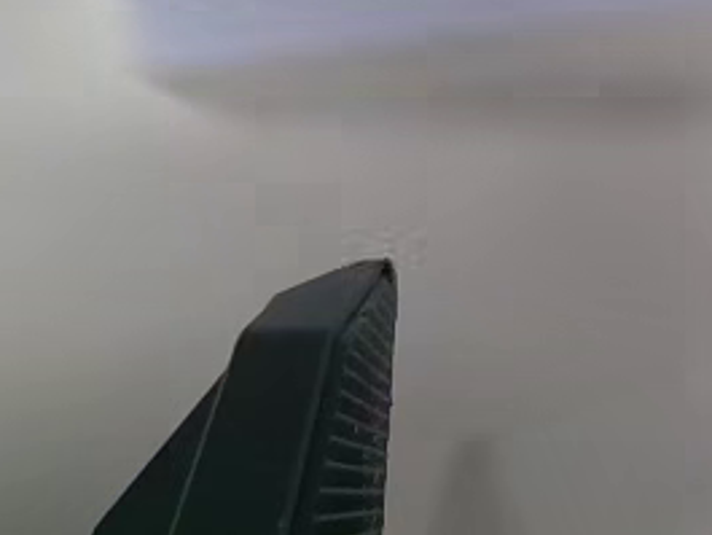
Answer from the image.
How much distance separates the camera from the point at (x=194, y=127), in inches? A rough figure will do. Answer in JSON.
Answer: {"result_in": 6}
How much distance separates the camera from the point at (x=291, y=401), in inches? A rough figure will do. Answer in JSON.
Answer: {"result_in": 3}
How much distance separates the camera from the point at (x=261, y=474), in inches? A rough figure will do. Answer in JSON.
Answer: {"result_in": 3}
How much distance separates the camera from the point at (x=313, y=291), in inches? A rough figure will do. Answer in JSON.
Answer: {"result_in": 3}
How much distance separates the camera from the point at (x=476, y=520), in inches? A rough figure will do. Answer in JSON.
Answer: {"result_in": 4}
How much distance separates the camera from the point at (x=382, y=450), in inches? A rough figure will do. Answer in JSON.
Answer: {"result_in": 4}
